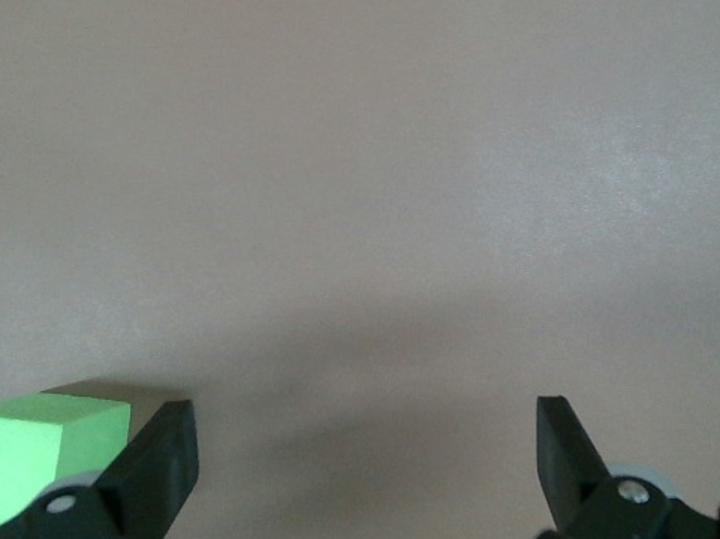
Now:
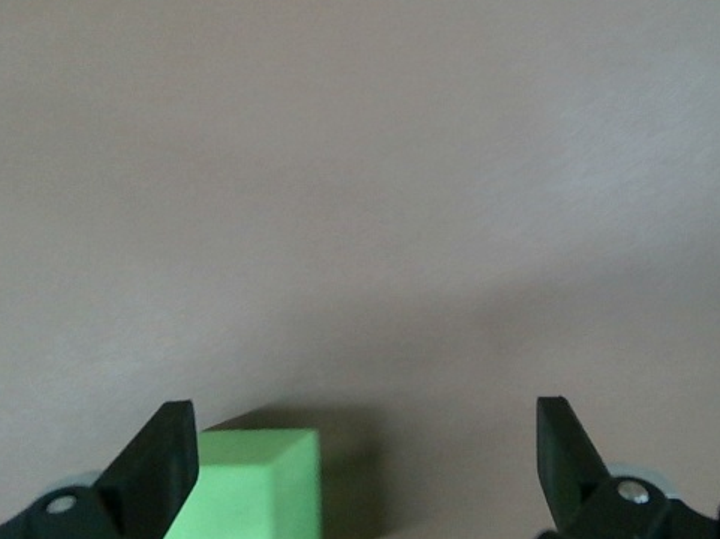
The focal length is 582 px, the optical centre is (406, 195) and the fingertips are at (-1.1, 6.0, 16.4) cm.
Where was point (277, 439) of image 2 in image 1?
[93, 406]
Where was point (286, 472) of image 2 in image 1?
[83, 434]
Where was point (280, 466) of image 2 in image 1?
[75, 428]
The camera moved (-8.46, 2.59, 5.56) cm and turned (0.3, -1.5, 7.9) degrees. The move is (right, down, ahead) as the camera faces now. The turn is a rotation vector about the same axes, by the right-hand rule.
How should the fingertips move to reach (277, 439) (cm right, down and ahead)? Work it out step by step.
Match in image 1: (93, 406)
Lens distortion: small
Corrected for the turn = (93, 406) rotated by (-0.3, 1.5, -7.9) degrees = (143, 446)
Parallax in x = 143 - 277 = -134 px
Pixels from centre = 143 - 406 = -263 px
Depth = (focal length * move right - pixels from centre * move ahead) / parallax = (582 * (-8.46) - (-263) * 5.56) / (-134) = (-4923.72 - (-1462.28)) / (-134) = -3461.44 / (-134) = 25.8 cm
Right of the camera = (x - centre x) * depth / focal length = (277 - 406) * 25.8 / 582 = -5.7 cm
Down from the camera = (y - centre y) * depth / focal length = (439 - 195) * 25.8 / 582 = 10.8 cm
Offset = (right, down, depth) - fingertips = (-5.7, 10.8, 25.8) - (-1.1, 6.0, 16.4) = (-4.6, 4.8, 9.4) cm
Is that point where the fingertips would close? no
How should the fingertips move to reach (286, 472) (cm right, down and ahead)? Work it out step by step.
Match in image 1: (83, 434)
Lens distortion: small
Corrected for the turn = (83, 434) rotated by (-0.3, 1.5, -7.9) degrees = (137, 475)
Parallax in x = 137 - 286 = -149 px
Pixels from centre = 137 - 406 = -269 px
Depth = (focal length * move right - pixels from centre * move ahead) / parallax = (582 * (-8.46) - (-269) * 5.56) / (-149) = (-4923.72 - (-1495.64)) / (-149) = -3428.08 / (-149) = 23.0 cm
Right of the camera ~ -4.8 cm
Down from the camera ~ 11.1 cm
Offset = (right, down, depth) - fingertips = (-4.8, 11.1, 23.0) - (-1.1, 6.0, 16.4) = (-3.7, 5.1, 6.6) cm
Is that point where the fingertips would close? no
